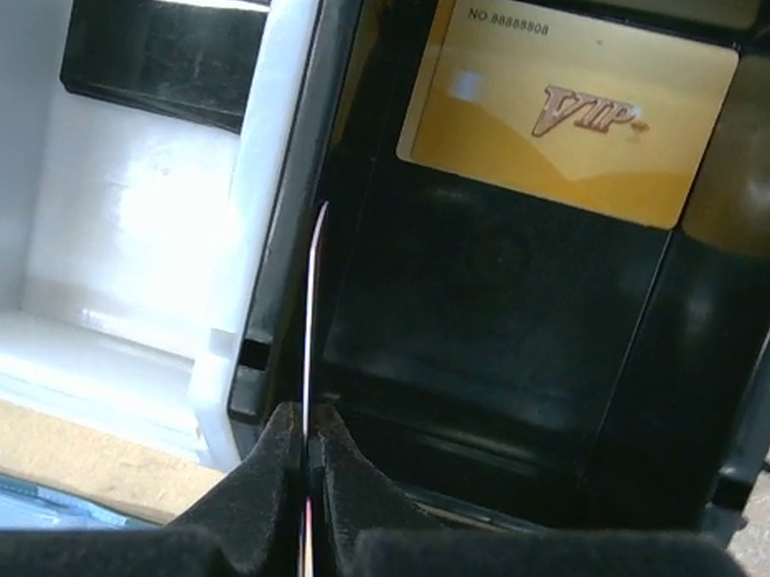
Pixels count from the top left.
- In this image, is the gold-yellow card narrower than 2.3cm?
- Nope
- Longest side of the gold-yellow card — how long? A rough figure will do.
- 9cm
